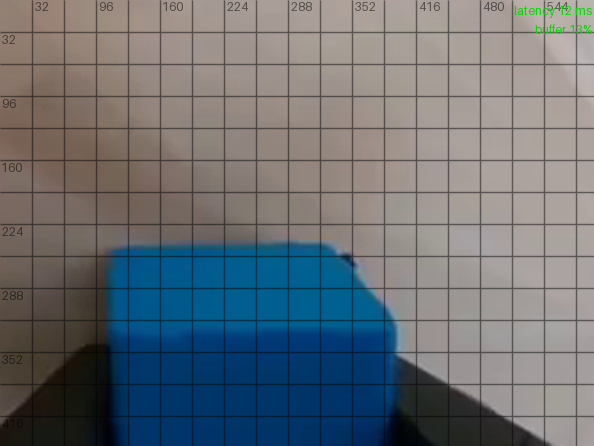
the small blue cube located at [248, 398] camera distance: 3.2 inches
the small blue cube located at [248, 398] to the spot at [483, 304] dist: 2.1 inches
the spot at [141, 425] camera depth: 3.1 inches
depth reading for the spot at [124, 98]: 3.7 inches
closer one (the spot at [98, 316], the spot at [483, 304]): The spot at [98, 316]
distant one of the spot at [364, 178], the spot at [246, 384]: The spot at [364, 178]
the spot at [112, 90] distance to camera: 3.7 inches
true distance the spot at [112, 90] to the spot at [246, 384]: 1.5 inches
